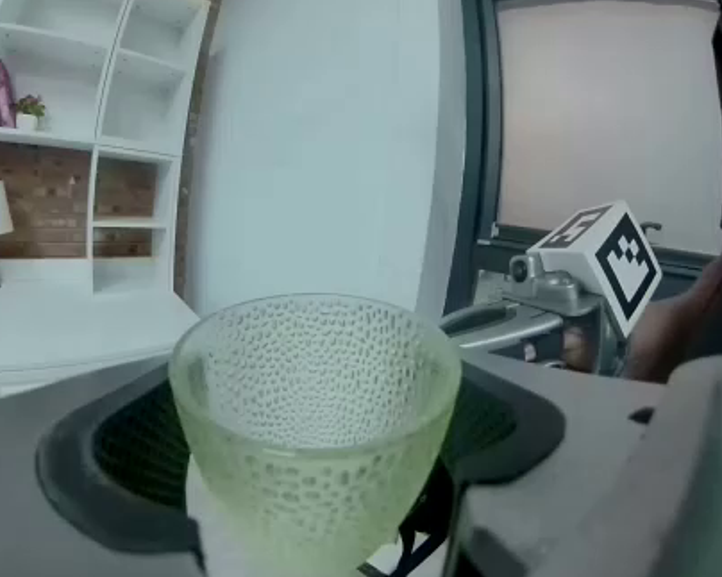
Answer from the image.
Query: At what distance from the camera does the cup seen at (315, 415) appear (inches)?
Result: The camera is 5.3 in from the cup seen at (315, 415).
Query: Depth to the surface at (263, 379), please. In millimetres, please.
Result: Somewhere near 122 mm.
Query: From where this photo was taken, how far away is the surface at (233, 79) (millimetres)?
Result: 780 mm from the camera.
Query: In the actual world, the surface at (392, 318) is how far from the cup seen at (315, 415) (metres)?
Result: Straight line: 0.064 m.
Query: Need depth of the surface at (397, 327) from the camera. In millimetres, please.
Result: Looks like 119 mm.
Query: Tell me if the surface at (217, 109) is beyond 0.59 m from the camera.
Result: yes
